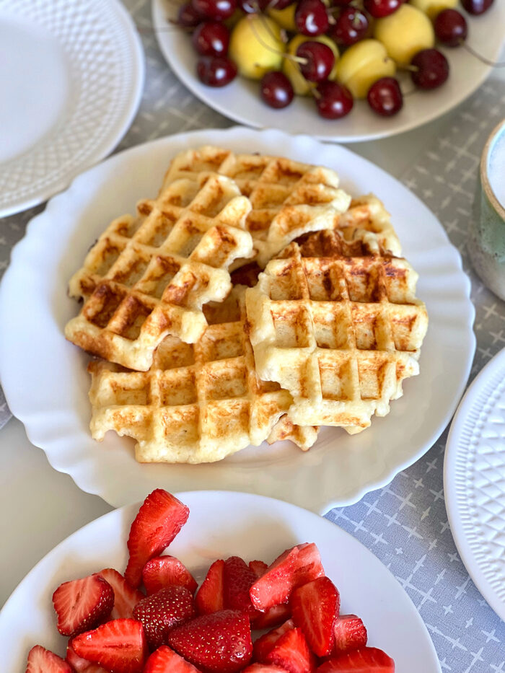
Grasp planning: width of the dark red cherry seen at (216, 71) (meters)? Answer in JSON.
Answer: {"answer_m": 0.025}
the waffle wedge seen at (337, 329) broader than 0.22 m
Answer in JSON.
Answer: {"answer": false}
Depth to the dark red cherry seen at (216, 71), please. Give it in meters. Answer in JSON.
Answer: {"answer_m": 0.665}
So how far away from us is the golden brown waffle seen at (192, 399) in this picture (meters)? Answer in JSON.
Answer: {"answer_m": 0.551}
Jaw opening for the golden brown waffle seen at (192, 399) (meters)? Answer in JSON.
Answer: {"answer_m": 0.099}
Am I right that the stack of waffles seen at (241, 334) is wider than 0.4 m? Answer in JSON.
Answer: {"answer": false}
